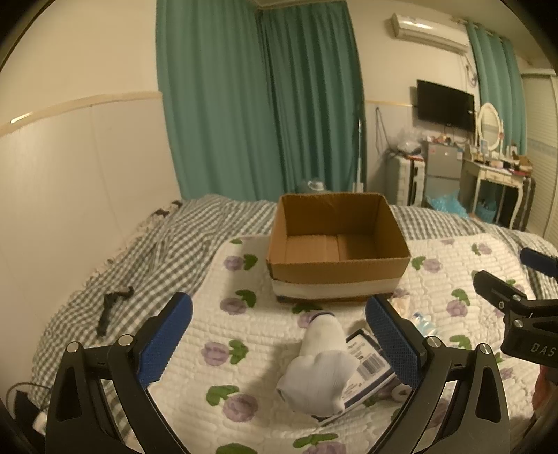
How much distance separates the camera from point (235,400) in centimeters? Answer in JSON.
Answer: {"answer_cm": 21.8}
Compute the depth of the white rolled sock at (319,366) in camera coordinates. (in centimeters) Answer in JSON.
Answer: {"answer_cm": 18.3}
Camera-wise, point (294,120) or the floral quilt at (243,349), which is closer? Answer in JSON.
Answer: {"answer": "floral quilt at (243,349)"}
Does the barcode at (369,366) sit beyond the 14 centimetres mark from the camera? Answer in JSON.
Answer: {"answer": true}
